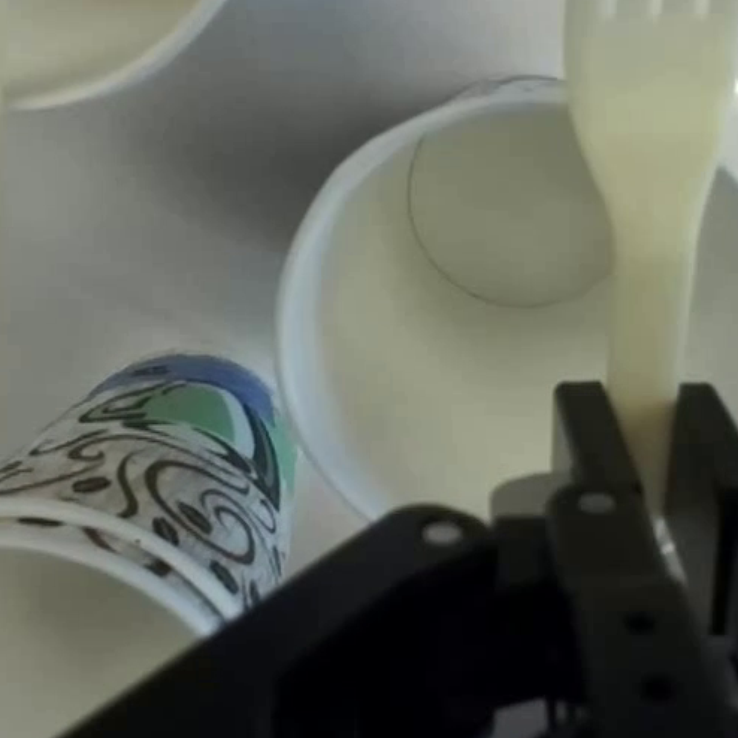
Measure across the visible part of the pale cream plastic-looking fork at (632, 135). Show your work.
Real span: about 1.9 cm
Edges: (577, 130), (719, 144)
Apparent span = sqrt((719 - 577)^2 + (144 - 130)^2) = 143 px
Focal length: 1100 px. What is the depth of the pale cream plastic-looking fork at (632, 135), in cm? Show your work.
Distance = focal length * real span / apparent span = 1100 * 1.9 / 143 = 14.6 cm
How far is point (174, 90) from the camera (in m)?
0.28
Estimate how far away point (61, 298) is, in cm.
30.4
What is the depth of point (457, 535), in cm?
11.9
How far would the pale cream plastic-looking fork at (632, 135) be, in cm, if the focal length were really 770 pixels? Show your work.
Distance = focal length * real span / apparent span = 770 * 1.9 / 143 = 10.2 cm
